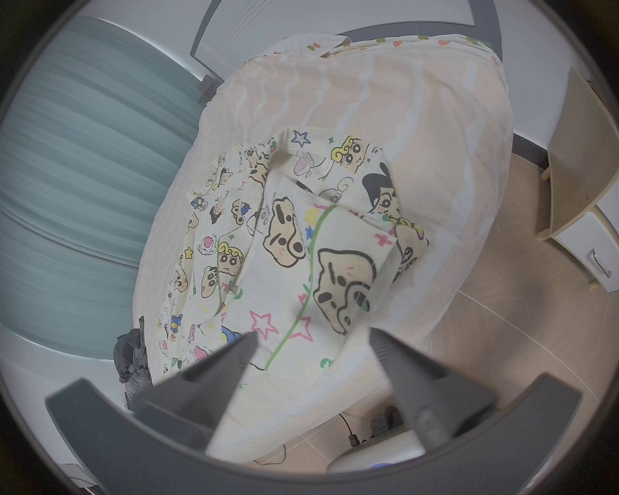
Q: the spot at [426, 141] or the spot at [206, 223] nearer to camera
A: Pretty sure it's the spot at [426, 141].
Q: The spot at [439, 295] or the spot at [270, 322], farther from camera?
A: That would be the spot at [270, 322].
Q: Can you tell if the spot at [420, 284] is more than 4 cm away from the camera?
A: Yep.
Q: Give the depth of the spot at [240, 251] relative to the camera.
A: 20.3 cm.
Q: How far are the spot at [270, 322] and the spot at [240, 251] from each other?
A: I get 11.0 cm.
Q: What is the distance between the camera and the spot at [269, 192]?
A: The depth is 19.3 cm.
